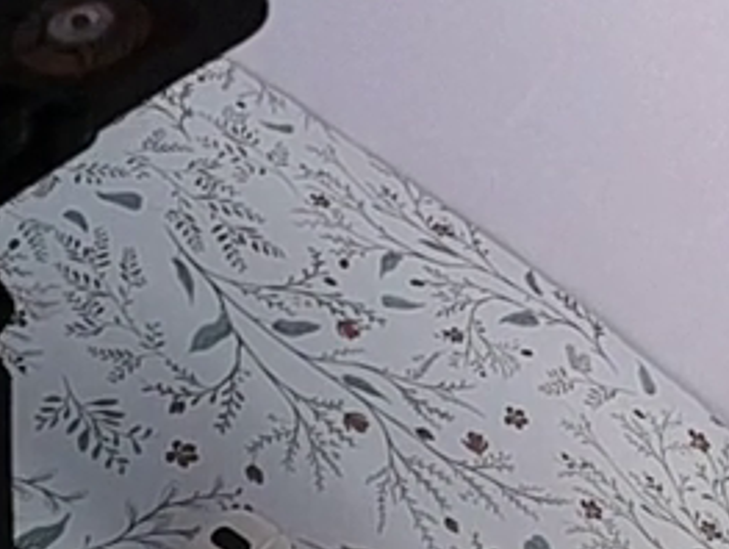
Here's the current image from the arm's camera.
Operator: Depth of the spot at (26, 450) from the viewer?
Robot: 44.4 centimeters
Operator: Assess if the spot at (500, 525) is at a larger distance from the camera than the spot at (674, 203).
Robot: no
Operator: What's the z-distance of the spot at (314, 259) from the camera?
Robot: 62.6 centimeters
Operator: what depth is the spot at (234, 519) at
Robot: 43.0 centimeters
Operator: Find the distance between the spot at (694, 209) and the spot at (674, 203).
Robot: 1.4 centimeters
